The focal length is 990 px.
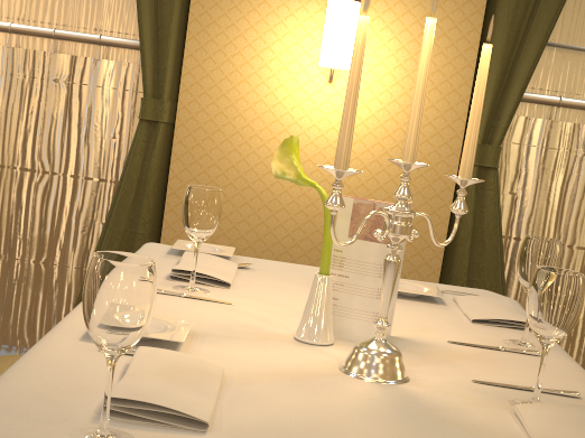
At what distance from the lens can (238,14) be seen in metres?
3.73

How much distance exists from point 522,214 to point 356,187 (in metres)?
0.70

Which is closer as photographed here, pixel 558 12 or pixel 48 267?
pixel 558 12

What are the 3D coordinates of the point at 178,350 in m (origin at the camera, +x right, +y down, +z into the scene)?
(-0.19, 0.22, 1.66)

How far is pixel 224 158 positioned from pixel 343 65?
2.07 ft

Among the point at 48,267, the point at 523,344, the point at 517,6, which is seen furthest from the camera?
the point at 48,267

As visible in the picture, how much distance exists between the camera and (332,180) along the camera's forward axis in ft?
12.5

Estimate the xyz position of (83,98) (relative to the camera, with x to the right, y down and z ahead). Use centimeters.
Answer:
(-84, -48, 395)

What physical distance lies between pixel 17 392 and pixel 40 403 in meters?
0.05

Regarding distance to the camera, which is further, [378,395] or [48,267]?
[48,267]

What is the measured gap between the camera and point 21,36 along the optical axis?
156 inches

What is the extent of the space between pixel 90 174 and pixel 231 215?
63 cm

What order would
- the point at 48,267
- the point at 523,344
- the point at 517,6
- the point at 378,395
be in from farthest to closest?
the point at 48,267
the point at 517,6
the point at 523,344
the point at 378,395

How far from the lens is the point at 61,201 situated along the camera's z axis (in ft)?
13.1

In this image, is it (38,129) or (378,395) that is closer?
(378,395)

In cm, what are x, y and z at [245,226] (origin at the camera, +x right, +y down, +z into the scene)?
(-18, 3, 382)

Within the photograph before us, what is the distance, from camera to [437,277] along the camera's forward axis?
12.6ft

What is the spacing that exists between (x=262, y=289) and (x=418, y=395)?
0.75 m

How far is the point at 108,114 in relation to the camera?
156 inches

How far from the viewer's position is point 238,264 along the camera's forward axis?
8.36ft

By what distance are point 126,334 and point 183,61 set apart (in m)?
2.71

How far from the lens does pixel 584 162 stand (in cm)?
397

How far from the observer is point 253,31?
3.74 meters
